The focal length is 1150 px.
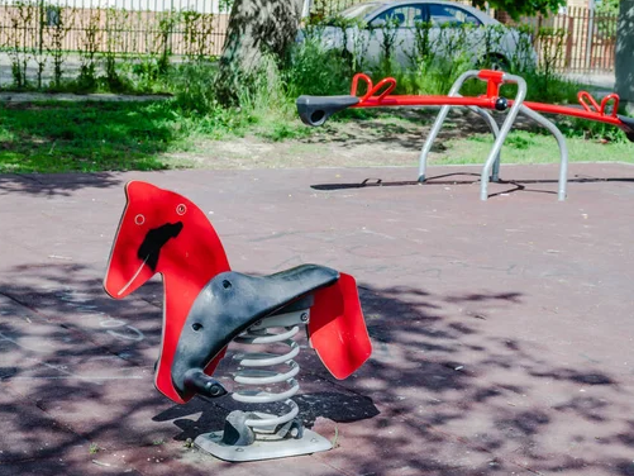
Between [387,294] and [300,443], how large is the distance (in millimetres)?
2533

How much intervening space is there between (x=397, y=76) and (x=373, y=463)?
1327 centimetres

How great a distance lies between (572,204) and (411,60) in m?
7.84

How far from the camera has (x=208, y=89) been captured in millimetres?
15085

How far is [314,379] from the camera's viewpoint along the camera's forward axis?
5.02 meters

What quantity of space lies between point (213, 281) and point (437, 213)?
560 cm

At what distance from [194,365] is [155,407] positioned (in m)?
0.72

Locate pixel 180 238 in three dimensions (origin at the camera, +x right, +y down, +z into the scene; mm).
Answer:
(-466, 2, 3917)

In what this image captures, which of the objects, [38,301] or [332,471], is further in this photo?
[38,301]

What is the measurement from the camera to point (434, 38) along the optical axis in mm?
18039

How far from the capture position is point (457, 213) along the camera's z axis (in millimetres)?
9453

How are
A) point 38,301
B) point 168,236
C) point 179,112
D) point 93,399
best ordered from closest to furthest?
point 168,236
point 93,399
point 38,301
point 179,112

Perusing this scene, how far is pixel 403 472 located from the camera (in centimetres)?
400

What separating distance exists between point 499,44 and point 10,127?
349 inches

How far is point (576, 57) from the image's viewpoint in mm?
31031

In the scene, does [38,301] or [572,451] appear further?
[38,301]

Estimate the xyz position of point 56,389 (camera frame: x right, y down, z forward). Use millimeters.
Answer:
(-1065, 618, 4691)

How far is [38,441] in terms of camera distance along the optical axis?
4.11 m

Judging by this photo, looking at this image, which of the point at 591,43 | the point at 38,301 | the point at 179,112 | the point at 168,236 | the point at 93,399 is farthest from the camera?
the point at 591,43

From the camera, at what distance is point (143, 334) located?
555 centimetres

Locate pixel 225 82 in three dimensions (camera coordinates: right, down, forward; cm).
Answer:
(-118, -201, 1488)

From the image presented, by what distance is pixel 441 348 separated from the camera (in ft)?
18.2

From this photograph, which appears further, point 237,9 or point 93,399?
point 237,9
